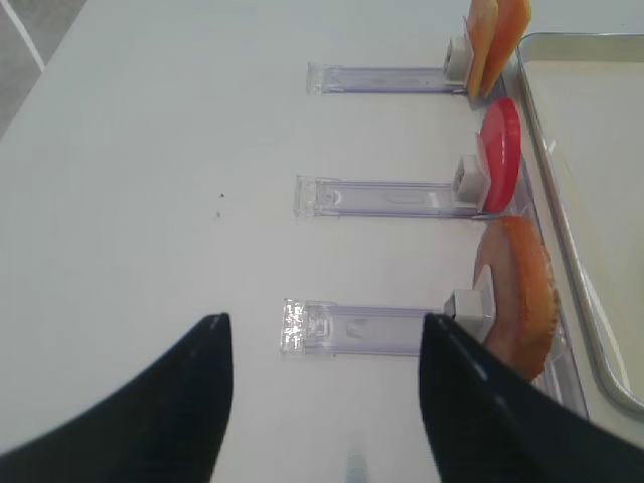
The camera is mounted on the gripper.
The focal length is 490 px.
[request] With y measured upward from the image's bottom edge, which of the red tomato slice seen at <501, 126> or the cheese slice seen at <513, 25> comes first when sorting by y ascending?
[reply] the red tomato slice
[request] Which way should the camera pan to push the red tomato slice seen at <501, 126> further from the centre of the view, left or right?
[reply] left
